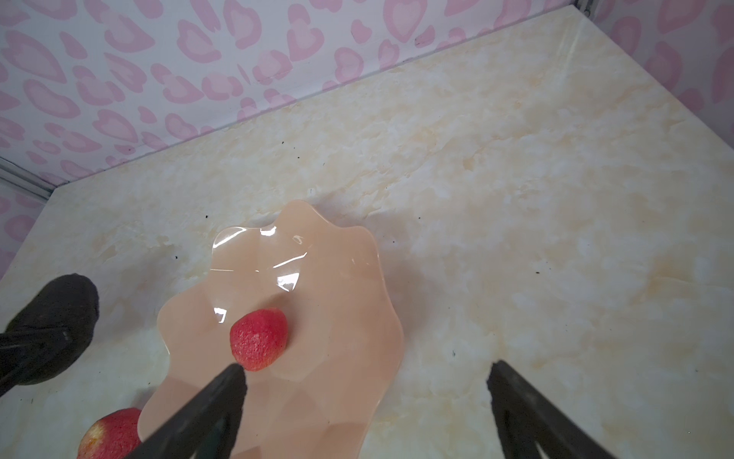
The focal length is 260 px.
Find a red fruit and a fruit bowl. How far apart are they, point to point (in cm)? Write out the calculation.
Red fruit: at (258, 333), depth ~ 24.6 cm
Fruit bowl: at (302, 265), depth ~ 30.9 cm
Difference in the image plane ~ 5.9 cm
Depth difference = 30.9 - 24.6 = 6.3 cm
Distance = sqrt(difference in the image plane**2 + depth difference**2) = sqrt(5.9**2 + 6.3**2) = 8.6 cm
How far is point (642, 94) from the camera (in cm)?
31.5
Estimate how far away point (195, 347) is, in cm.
27.4
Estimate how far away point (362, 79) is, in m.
0.50
